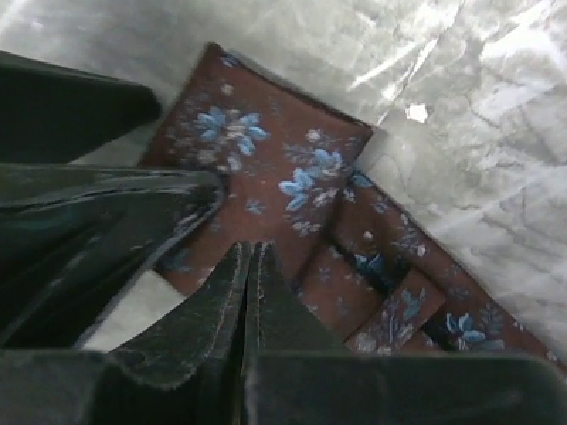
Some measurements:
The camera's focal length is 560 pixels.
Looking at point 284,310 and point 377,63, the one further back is point 377,63.
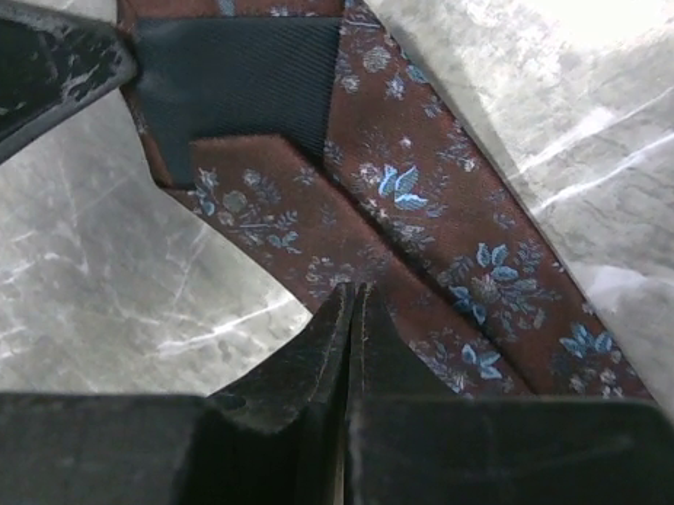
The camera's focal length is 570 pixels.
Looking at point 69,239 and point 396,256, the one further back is point 69,239.
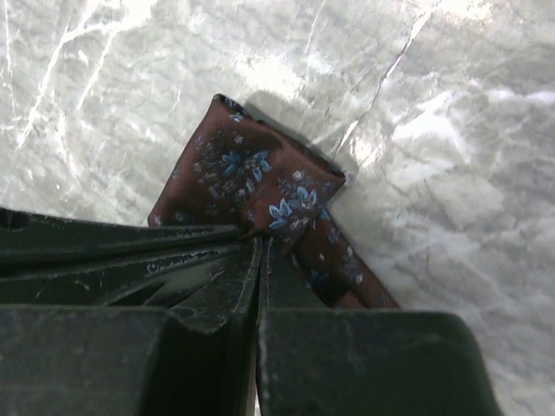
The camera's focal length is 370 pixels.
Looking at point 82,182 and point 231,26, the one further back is point 82,182.
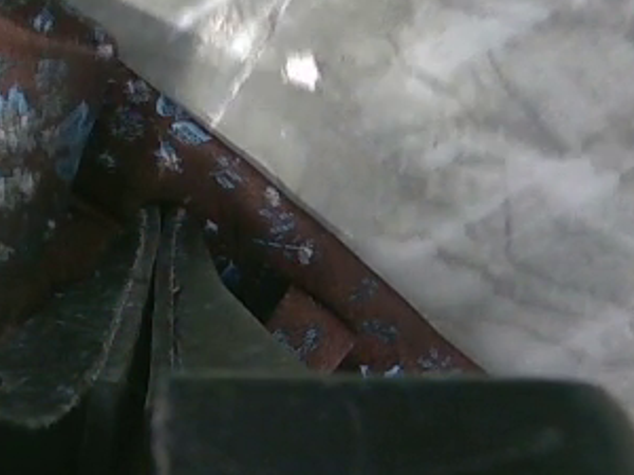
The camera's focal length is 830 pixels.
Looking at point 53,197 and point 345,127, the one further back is point 345,127.
